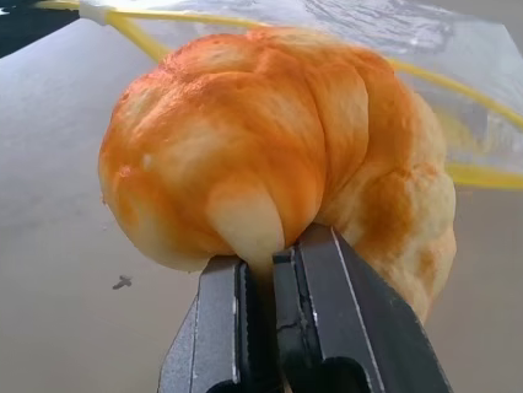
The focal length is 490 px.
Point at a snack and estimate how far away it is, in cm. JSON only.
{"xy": [268, 157], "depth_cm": 8.1}
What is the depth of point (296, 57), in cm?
9.6
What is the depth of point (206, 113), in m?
0.083
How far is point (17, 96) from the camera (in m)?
0.339
